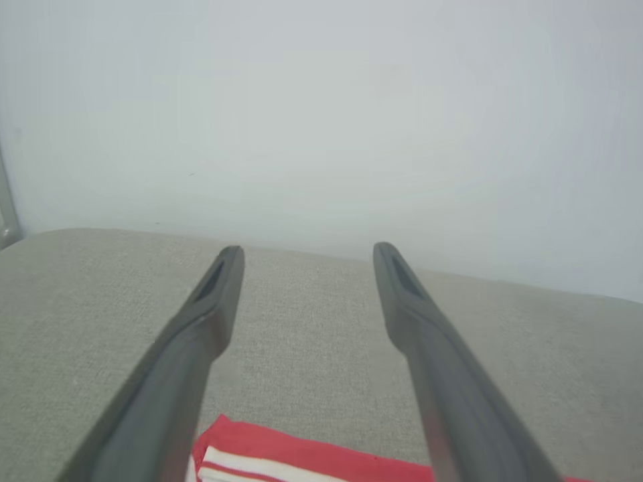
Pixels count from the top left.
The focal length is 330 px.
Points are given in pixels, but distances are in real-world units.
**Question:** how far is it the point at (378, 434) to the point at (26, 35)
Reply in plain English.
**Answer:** The distance of the point at (378, 434) from the point at (26, 35) is about 73.8cm.

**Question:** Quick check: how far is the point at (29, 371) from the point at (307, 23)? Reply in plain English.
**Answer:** Taking depth into account, the point at (29, 371) and the point at (307, 23) are 55.2cm apart.

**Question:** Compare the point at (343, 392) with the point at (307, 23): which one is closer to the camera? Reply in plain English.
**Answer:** Checking the point at (343, 392) against the point at (307, 23), the one with less depth is the point at (343, 392).

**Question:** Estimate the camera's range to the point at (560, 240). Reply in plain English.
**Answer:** The range from the camera to the point at (560, 240) is 69.9cm.

